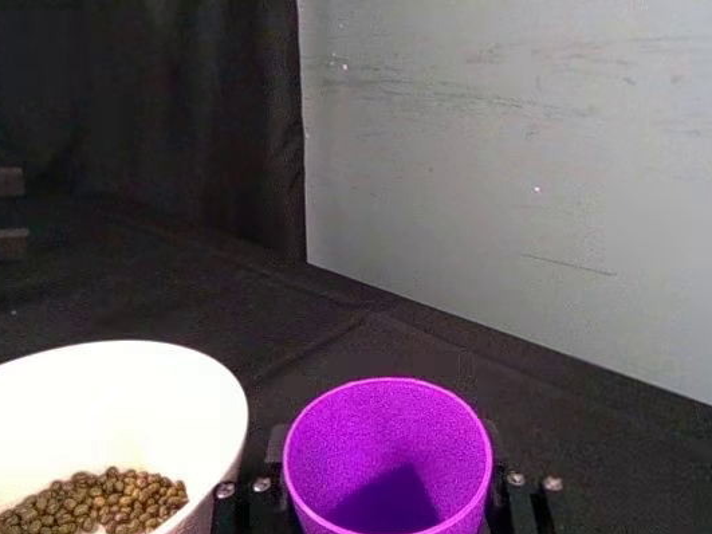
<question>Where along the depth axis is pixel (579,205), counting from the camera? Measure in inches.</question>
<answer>25.2</answer>
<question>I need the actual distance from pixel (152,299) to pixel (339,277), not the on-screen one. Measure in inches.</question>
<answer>6.7</answer>
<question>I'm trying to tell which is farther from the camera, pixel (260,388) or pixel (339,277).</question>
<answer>pixel (339,277)</answer>
